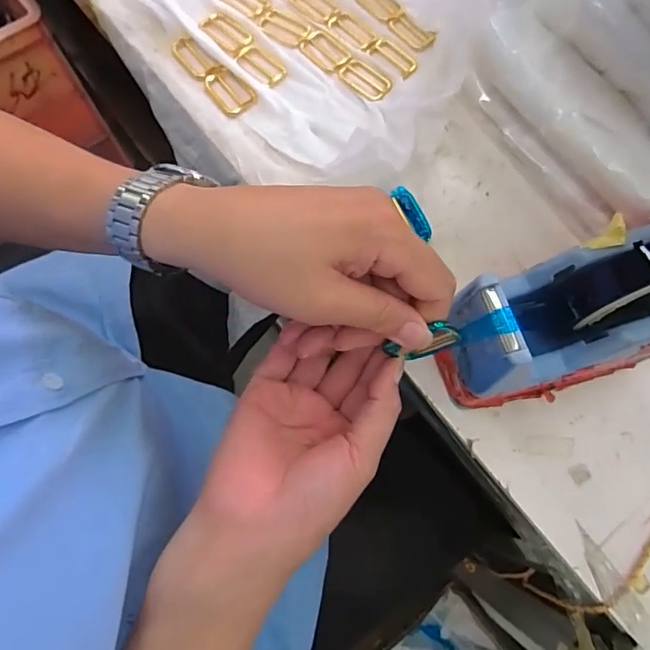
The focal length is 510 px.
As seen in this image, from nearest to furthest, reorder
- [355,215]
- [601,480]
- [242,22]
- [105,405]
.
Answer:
[355,215] → [105,405] → [601,480] → [242,22]

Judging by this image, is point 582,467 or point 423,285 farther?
point 582,467

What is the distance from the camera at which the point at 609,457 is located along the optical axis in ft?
1.118

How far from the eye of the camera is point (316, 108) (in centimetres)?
42.1

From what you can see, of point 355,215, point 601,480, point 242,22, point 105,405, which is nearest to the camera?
point 355,215

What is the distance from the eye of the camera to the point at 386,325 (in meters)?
0.271

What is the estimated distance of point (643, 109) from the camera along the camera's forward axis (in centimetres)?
34.6

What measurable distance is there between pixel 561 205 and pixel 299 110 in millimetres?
230

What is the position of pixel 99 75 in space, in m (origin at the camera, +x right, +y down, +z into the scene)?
(-0.492, -0.554, 1.123)

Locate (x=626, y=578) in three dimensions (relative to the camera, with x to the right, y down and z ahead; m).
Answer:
(0.191, 0.159, 0.315)

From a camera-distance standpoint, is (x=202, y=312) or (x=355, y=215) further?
(x=202, y=312)

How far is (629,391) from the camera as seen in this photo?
35.3 cm

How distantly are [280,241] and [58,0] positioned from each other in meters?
1.109

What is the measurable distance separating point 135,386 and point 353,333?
0.152m

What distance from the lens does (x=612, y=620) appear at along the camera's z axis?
313 millimetres

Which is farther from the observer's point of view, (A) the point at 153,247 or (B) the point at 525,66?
(B) the point at 525,66

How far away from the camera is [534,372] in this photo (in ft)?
1.011

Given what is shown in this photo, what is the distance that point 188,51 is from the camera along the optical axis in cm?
44.2

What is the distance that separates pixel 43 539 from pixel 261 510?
9.3cm

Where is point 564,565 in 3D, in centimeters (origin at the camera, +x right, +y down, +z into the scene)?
(15.8, 15.7, 33.1)

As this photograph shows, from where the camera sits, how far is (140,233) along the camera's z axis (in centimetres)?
26.3

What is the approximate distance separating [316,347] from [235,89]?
0.869 ft

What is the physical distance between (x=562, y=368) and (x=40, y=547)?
287mm
